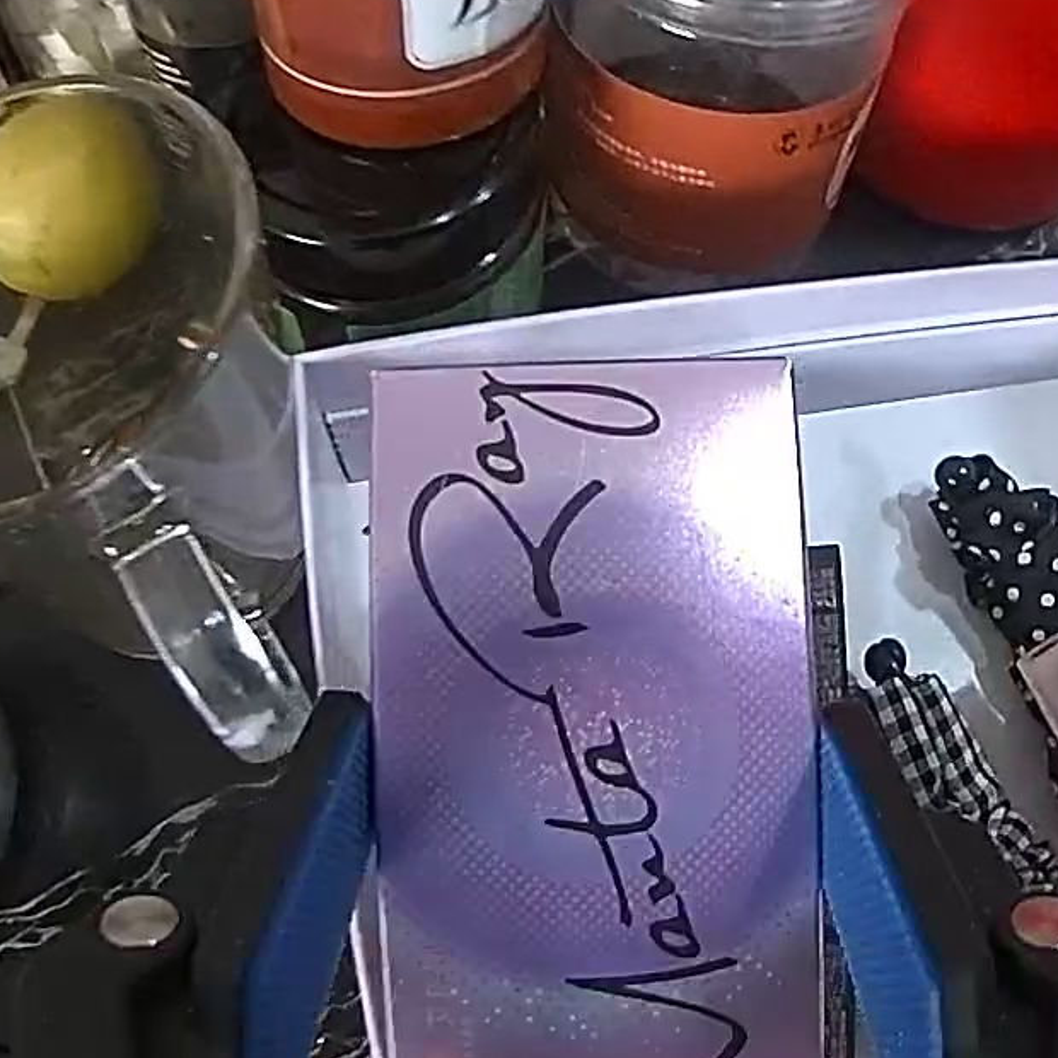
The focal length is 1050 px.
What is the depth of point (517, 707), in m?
0.11
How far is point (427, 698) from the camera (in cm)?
10.9
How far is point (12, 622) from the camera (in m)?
0.23
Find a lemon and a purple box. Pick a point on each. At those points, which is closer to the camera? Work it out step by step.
Lemon: pixel (60, 197), depth ~ 22.5 cm
Purple box: pixel (591, 674), depth ~ 11.0 cm
Comparison: 11.0 < 22.5
Closer to the camera: purple box
